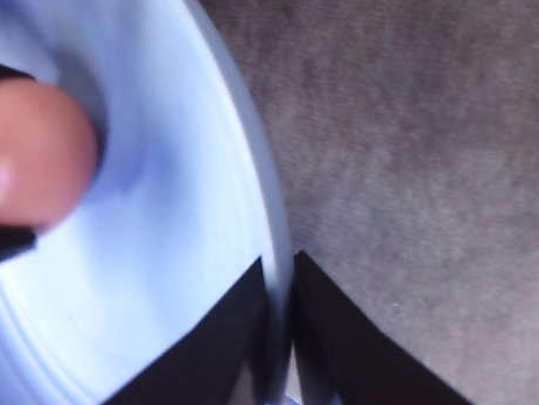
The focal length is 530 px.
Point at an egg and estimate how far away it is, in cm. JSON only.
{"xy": [11, 160], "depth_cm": 14.5}
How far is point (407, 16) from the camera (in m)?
0.216
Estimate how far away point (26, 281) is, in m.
0.203
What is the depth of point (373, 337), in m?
0.084
